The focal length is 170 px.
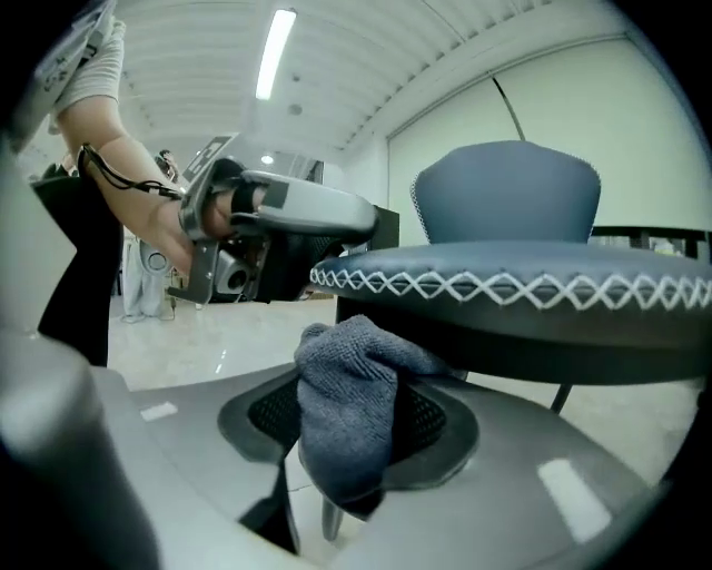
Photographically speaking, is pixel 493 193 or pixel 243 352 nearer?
pixel 493 193

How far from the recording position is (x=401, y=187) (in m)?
2.16

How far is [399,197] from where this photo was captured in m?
2.19

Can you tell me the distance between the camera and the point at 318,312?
1.70 meters

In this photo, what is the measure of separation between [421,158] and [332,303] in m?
2.26

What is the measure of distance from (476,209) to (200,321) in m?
1.79

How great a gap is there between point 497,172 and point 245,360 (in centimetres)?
115.8

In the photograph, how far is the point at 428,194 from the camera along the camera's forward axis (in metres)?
0.39

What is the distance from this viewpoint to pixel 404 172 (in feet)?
6.85

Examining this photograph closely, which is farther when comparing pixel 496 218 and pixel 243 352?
pixel 243 352

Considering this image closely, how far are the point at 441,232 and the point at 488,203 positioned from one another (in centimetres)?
14.2

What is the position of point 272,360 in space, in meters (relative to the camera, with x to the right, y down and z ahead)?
(-0.397, 0.372, 0.718)

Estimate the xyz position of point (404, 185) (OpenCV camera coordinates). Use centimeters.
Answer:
(68.7, -135.5, 210.8)

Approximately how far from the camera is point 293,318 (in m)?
1.41

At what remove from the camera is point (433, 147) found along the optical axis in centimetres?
164.8

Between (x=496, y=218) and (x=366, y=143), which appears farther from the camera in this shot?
(x=366, y=143)

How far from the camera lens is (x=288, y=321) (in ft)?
4.43
